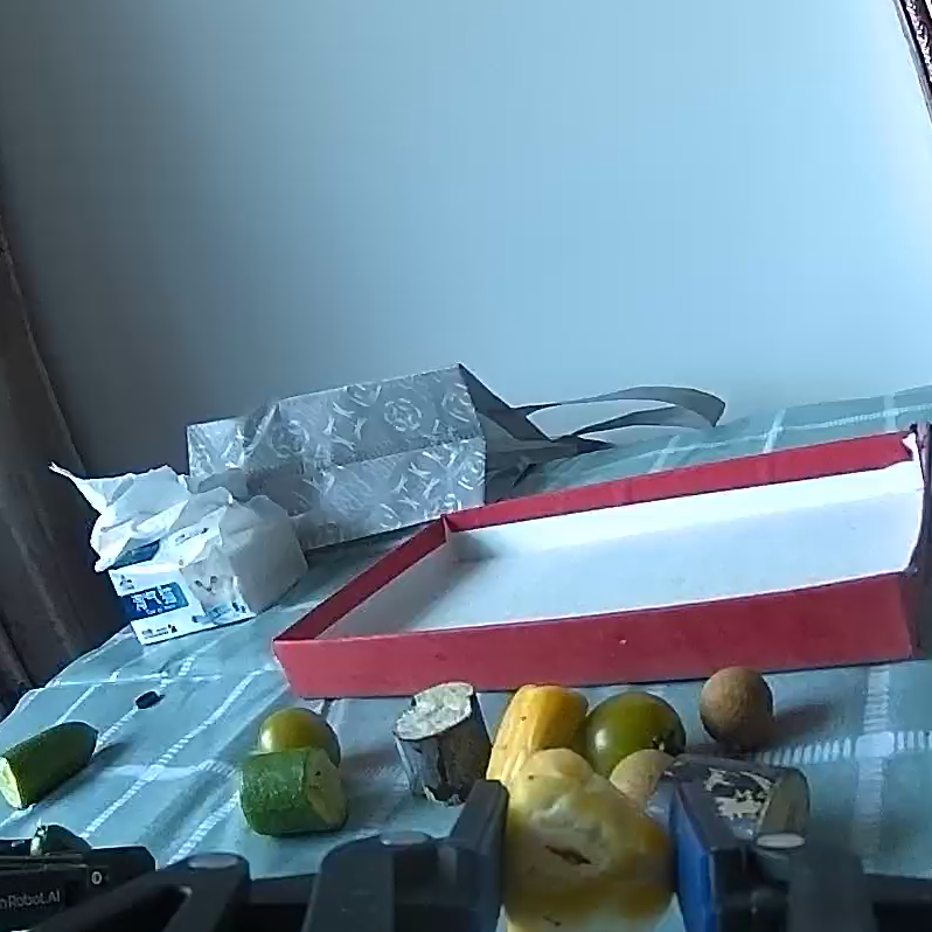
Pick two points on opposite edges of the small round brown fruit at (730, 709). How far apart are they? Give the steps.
Actual size ≈ 2.4 cm
Edge pixels: (700, 712), (772, 706)
Apparent size = sqrt((772 - 700)^2 + (712 - 706)^2) = 72 px
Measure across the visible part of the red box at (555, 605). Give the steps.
Actual size ≈ 33.0 cm
Edge pixels: (276, 655), (926, 539)
Apparent size = sqrt((926 - 276)^2 + (655 - 539)^2) = 660 px
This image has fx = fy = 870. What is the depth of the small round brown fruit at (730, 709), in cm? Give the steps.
Depth = focal length * actual size / apparent size = 870 * 2.4 / 72 = 29.0 cm
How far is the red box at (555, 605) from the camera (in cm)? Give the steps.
Depth = focal length * actual size / apparent size = 870 * 33.0 / 660 = 43.5 cm
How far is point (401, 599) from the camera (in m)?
0.523
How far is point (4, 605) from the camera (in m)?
0.992
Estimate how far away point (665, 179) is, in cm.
81.2
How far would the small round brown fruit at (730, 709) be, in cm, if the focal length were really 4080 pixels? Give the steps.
Depth = focal length * actual size / apparent size = 4080 * 2.4 / 72 = 136.0 cm
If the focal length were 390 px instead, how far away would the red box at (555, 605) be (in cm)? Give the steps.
Depth = focal length * actual size / apparent size = 390 * 33.0 / 660 = 19.5 cm
